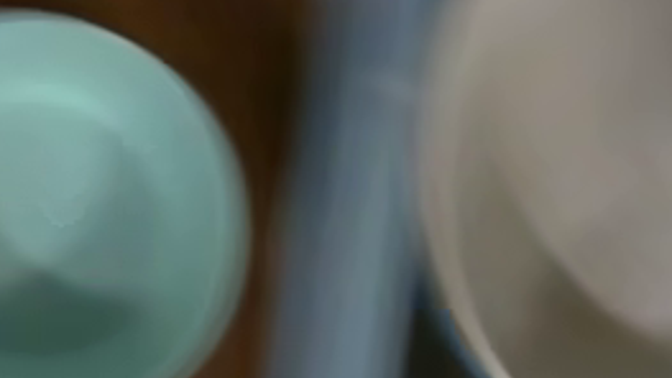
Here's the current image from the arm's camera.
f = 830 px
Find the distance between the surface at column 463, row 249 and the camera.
28.3 centimetres.
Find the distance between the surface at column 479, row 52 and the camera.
26.7 centimetres.
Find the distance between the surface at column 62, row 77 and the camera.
27.0 centimetres.
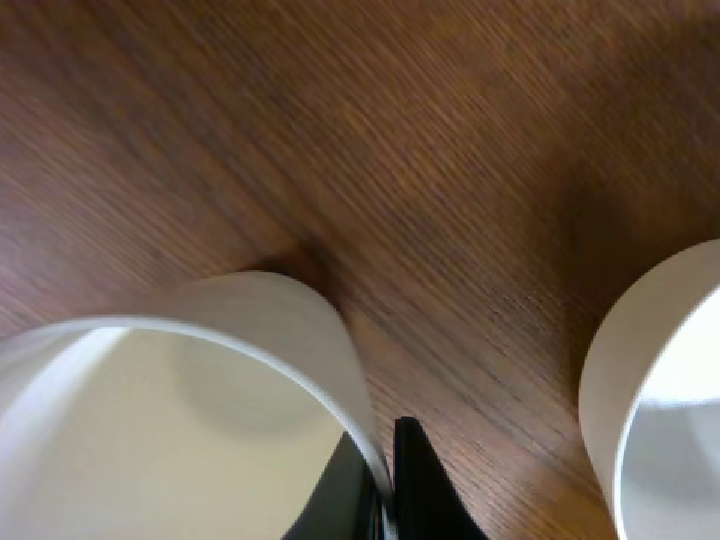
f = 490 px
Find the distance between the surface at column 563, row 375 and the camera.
15.8 centimetres.
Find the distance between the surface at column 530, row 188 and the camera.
14.7 centimetres.
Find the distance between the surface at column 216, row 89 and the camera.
14.1 centimetres.
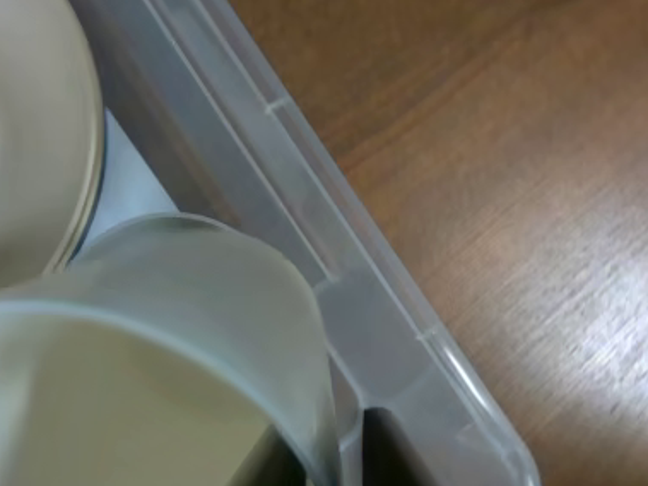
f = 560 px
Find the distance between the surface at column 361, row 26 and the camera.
31.6 centimetres.
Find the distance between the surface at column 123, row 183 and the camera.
28.0 centimetres.
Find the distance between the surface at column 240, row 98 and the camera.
29.9 centimetres.
